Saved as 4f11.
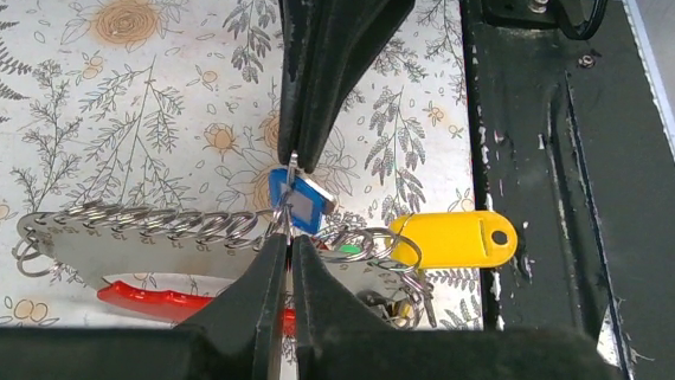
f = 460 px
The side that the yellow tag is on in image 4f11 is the right.
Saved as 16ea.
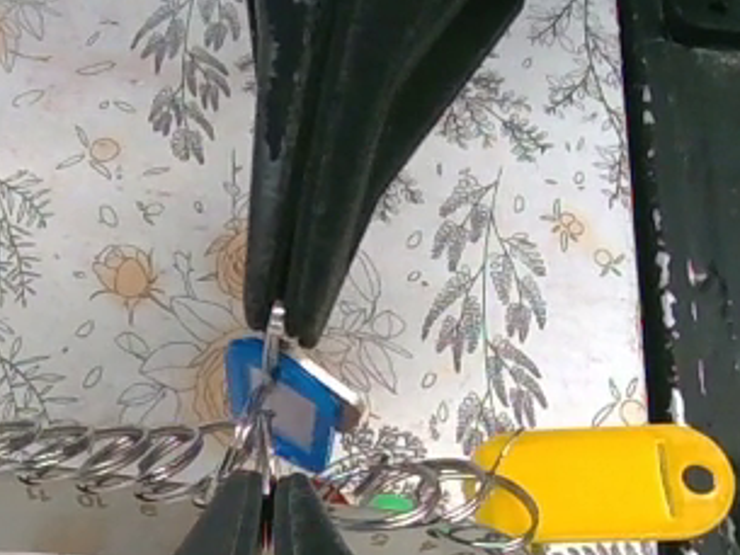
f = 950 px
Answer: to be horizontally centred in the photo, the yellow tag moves left.
